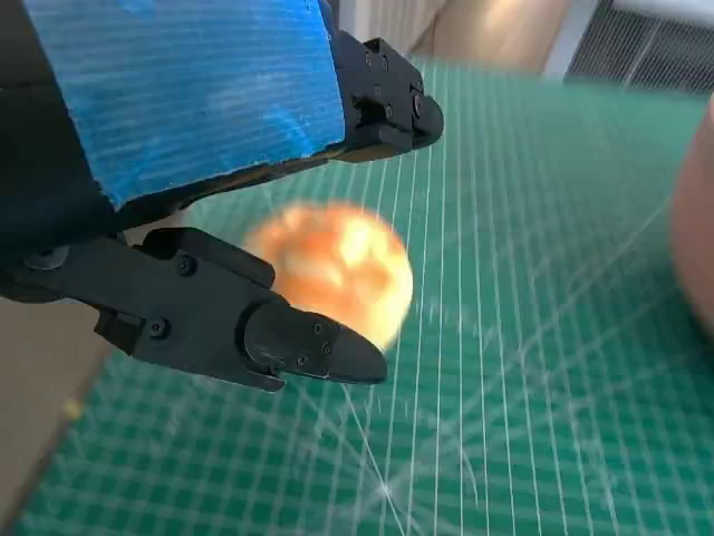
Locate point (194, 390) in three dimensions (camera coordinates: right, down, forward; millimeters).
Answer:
(-68, 50, 183)

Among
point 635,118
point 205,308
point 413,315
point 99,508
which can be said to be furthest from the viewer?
point 635,118

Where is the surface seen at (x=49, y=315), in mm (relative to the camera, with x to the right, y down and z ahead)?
(-141, 21, 199)

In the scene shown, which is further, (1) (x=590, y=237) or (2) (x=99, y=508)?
(1) (x=590, y=237)

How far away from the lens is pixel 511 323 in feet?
0.71

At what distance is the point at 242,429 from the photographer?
17.4 cm

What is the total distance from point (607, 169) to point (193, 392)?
298mm

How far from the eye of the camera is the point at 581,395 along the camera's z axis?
19.4 cm

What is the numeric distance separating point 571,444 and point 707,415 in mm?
68

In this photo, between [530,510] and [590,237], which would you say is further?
[590,237]

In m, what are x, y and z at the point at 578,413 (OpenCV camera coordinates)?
(0.097, 0.062, 0.189)

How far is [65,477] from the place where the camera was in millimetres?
159

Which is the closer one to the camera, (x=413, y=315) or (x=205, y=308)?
(x=205, y=308)

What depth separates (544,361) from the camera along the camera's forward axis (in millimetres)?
204

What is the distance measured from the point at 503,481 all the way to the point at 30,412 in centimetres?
18.8

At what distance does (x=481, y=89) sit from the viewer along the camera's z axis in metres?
0.36

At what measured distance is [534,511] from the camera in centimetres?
16.3

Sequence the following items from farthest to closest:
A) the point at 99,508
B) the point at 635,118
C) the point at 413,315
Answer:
the point at 635,118 > the point at 413,315 > the point at 99,508

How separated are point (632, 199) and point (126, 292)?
30.8cm

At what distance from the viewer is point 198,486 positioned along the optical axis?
0.525 feet

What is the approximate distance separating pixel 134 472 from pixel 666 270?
28.3 centimetres

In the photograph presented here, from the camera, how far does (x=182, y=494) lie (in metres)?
0.16

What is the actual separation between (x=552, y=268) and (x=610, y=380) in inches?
2.61
